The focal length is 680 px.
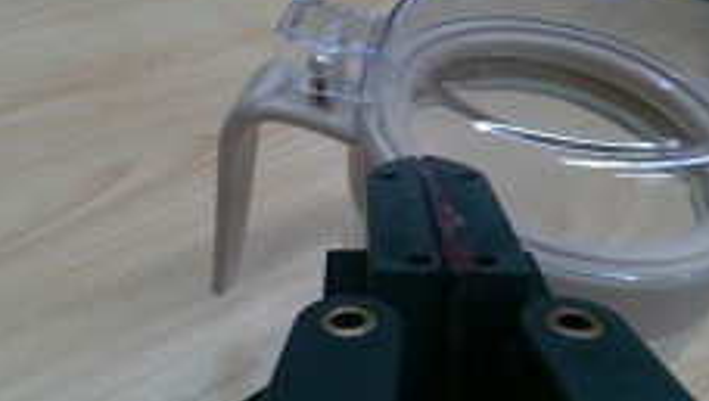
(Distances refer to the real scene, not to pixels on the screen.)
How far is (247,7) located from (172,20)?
0.038 meters

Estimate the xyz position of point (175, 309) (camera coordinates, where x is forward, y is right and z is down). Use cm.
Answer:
(20.1, -5.3, 3.2)

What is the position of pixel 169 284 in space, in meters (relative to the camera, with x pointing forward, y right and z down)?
(0.207, -0.057, 0.026)

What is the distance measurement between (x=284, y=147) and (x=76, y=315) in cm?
9.8

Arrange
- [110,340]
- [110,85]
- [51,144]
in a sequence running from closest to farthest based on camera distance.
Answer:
1. [110,340]
2. [51,144]
3. [110,85]

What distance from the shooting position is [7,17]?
30.2cm

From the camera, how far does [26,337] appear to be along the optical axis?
0.189 m

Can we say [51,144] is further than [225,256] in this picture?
Yes

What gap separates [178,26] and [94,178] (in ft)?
0.352

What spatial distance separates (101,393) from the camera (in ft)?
0.588

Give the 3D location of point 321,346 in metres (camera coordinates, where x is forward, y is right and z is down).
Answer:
(0.068, -0.003, 0.015)

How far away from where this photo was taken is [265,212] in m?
0.233

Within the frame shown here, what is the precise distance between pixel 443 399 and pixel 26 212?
0.183 meters

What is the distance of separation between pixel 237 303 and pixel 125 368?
0.037 metres

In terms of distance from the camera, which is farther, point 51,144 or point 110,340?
point 51,144

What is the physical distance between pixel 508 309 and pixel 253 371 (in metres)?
0.123

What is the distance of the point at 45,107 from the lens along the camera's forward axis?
10.25 inches

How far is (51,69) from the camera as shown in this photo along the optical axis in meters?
0.277

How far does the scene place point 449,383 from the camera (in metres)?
0.082

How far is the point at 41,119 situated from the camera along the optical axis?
25.4cm

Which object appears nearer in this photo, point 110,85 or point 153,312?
point 153,312

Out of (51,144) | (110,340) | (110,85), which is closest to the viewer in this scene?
(110,340)

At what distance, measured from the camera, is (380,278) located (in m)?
0.081
